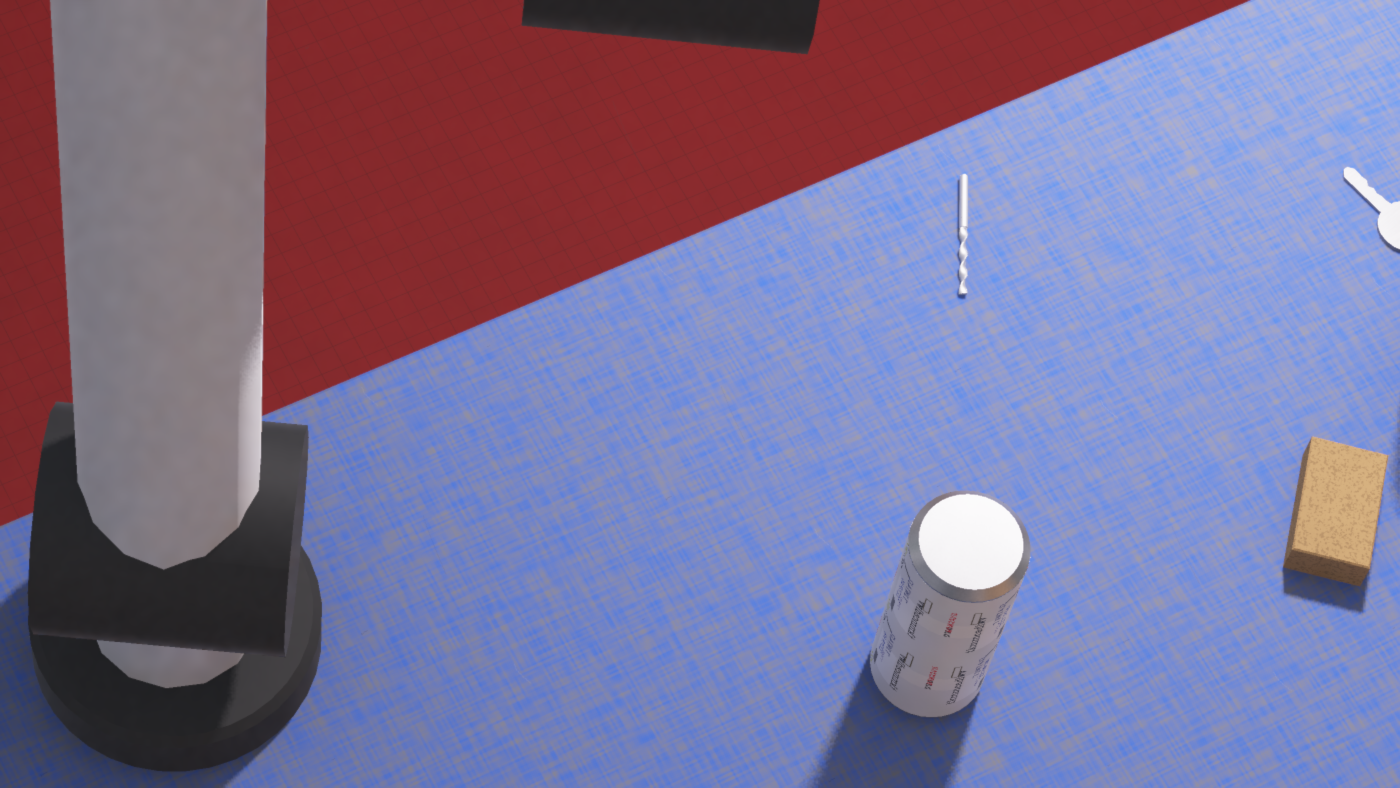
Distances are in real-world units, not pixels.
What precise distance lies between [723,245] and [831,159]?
0.888 m

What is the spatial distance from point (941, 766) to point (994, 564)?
0.457 ft

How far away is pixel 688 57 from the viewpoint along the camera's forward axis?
9.250ft

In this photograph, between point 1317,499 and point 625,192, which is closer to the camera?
point 1317,499

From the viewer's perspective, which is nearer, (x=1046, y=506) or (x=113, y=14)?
(x=113, y=14)

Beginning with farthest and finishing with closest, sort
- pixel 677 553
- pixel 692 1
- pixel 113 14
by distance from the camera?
1. pixel 677 553
2. pixel 692 1
3. pixel 113 14

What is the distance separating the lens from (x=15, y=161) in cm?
272.8

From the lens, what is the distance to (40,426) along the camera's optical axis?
2.636 m

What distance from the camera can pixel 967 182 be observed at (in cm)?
193.6

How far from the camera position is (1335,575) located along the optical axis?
1.853m

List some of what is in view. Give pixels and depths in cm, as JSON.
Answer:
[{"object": "box", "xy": [1335, 511], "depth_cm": 185.1}]

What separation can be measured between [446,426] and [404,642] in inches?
4.41

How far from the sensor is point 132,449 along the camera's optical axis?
61.77 inches

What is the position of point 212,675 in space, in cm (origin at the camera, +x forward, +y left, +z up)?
(174.1, 21.4, -12.4)

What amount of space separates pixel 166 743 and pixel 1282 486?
54.1 centimetres

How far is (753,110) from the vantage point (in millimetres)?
2804

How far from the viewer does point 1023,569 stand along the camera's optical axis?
169.9cm

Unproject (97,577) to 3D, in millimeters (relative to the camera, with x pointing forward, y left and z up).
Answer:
(1641, 249, -76)
